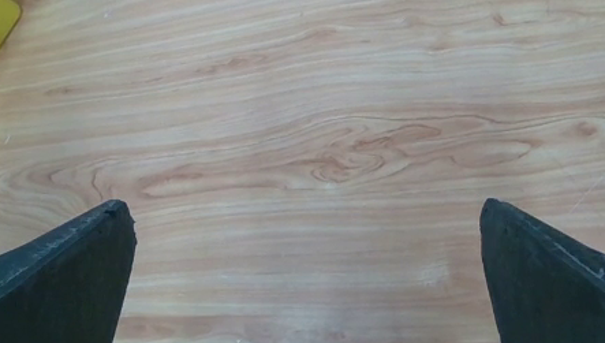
> Find the distance between point (456,88) and point (310,163). In inches, please.
Around 4 inches.
> Give the depth of point (398,108) relative to the camera. In inches, please.
About 14 inches from the camera.
> Range to point (493,170) (inches)?
I'd say 13 inches.
> Between point (176,342) and point (261,23), how far is it (inches)?
They're about 9 inches apart.
